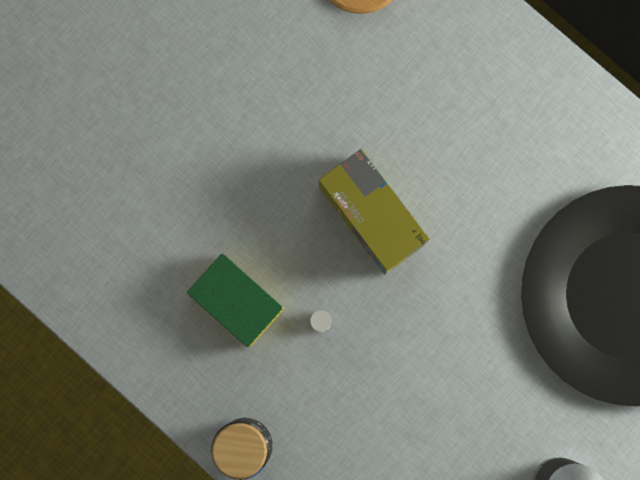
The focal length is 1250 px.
1. camera to the point at (341, 182) distance pls
Measure in centimetres.
145 cm
2. Tell me the distance from the viewpoint to the jar at (241, 448). Measure in centimetres.
139 cm
3. How far from the camera would you say the sponge at (235, 300) is, in centimetres?
147 cm
4. From this vantage point, how far off is the cap at (321, 321), in centimetres?
148 cm
